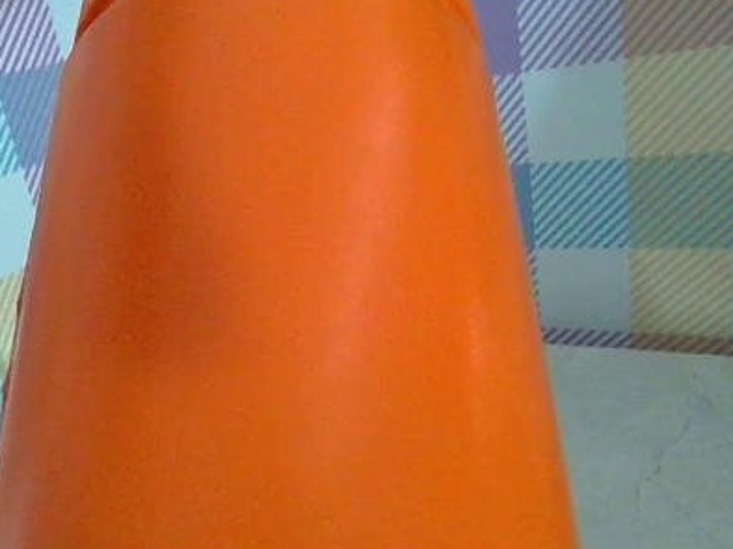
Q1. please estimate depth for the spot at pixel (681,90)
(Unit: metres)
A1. Close to 0.67 metres.

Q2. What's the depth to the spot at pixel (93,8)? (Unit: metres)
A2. 0.07 metres, roughly.

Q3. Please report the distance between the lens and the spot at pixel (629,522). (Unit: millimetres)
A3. 482 millimetres.

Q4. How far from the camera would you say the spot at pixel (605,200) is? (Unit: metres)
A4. 0.73 metres from the camera.

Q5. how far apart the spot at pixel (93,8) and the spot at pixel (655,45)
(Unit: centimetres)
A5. Roughly 67 centimetres in a straight line.

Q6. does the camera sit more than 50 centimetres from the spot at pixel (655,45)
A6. Yes

